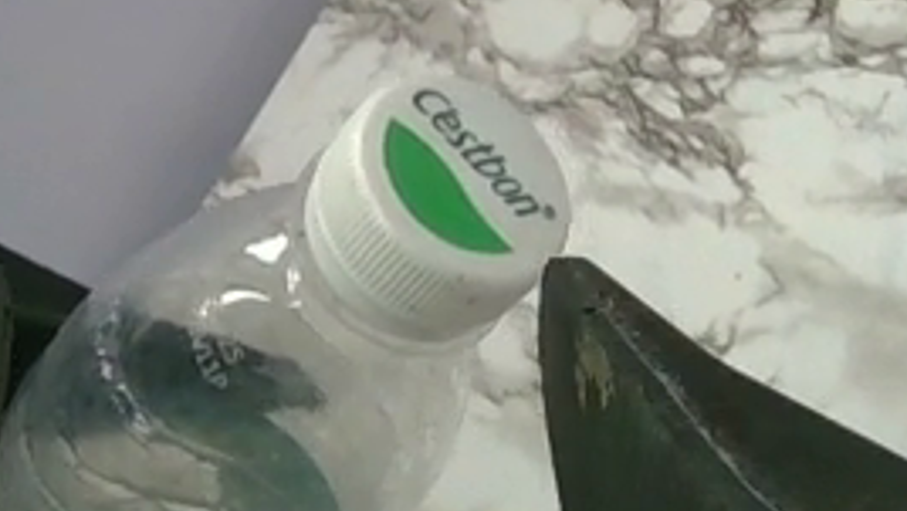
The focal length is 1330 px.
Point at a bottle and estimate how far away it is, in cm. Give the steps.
Location: (241, 411)
Edge pixels: (169, 235), (425, 491)
Span in the image = sqrt((425 - 169)^2 + (491 - 235)^2) = 362 px
Real span: about 5.7 cm
Depth = focal length * real span / span in the image = 1330 * 5.7 / 362 = 20.9 cm
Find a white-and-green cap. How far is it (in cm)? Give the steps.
Location: (438, 201)
Edge pixels: (342, 302), (524, 120)
Span in the image = sqrt((524 - 342)^2 + (302 - 120)^2) = 257 px
Real span: about 3.4 cm
Depth = focal length * real span / span in the image = 1330 * 3.4 / 257 = 17.6 cm
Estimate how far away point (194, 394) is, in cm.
19.3
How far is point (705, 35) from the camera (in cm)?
57.3
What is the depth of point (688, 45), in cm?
57.7
